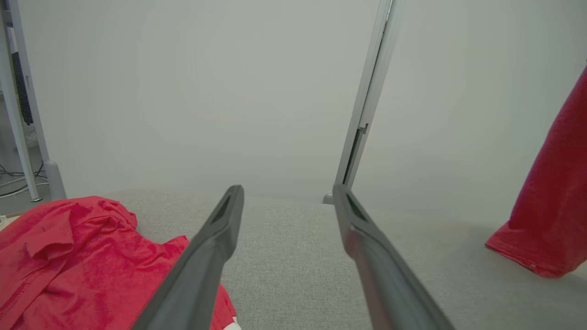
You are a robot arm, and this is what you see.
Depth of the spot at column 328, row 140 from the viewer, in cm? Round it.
73 centimeters or so.
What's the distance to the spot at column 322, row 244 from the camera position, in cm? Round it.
It's about 33 centimeters away.
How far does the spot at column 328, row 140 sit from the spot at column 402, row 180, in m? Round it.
That's roughly 0.31 meters.
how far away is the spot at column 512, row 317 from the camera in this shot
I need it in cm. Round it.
Approximately 26 centimeters.
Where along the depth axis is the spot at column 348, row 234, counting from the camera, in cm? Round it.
Estimated at 8 centimeters.
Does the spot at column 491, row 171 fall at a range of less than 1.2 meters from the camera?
Yes
